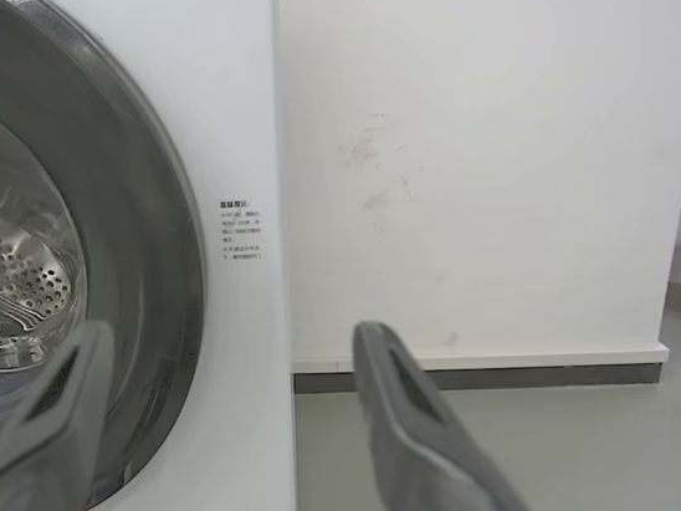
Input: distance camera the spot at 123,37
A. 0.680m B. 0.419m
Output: B
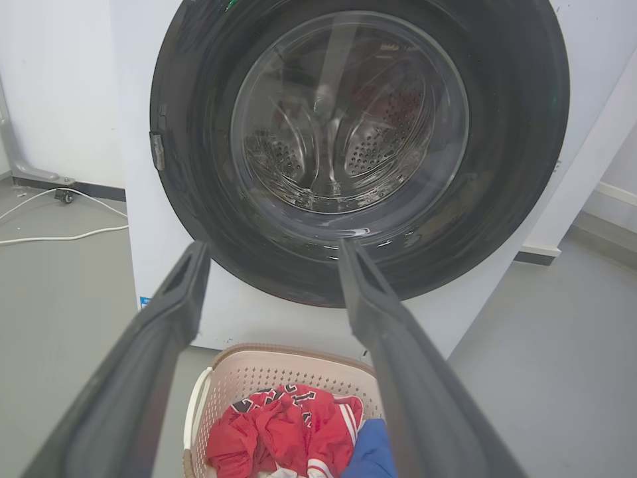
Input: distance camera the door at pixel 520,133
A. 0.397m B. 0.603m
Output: A
